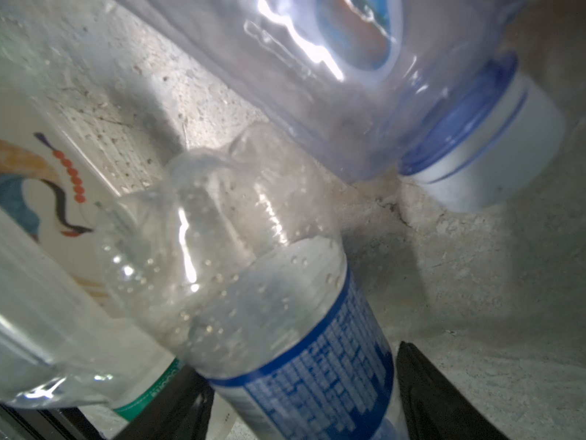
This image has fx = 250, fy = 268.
What is the direct line distance between the surface at column 100, row 379 and the surface at column 399, row 289? 12.7 cm
Who's closer to the camera, the surface at column 399, row 289 or the surface at column 404, row 356? the surface at column 404, row 356
Depth reading at the surface at column 12, row 32? 9.8 cm
In terms of distance to the camera, which is greater: the surface at column 515, row 338 or the surface at column 100, row 379? the surface at column 515, row 338
Report the point-to-point distance between the surface at column 536, row 313 and the surface at column 12, row 32. 24.7 cm
